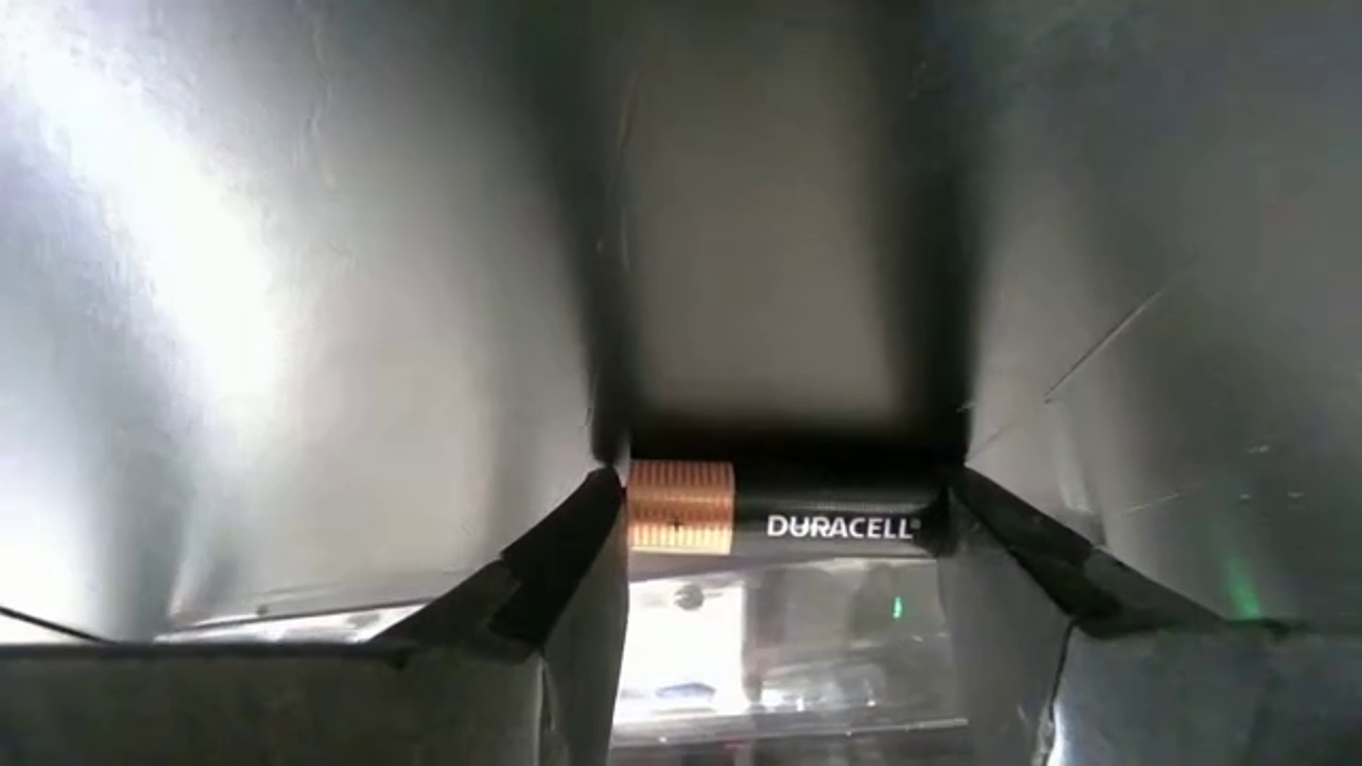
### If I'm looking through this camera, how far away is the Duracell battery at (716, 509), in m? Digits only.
0.096

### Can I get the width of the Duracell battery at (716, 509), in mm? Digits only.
13

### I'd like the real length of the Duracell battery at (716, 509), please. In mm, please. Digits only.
41

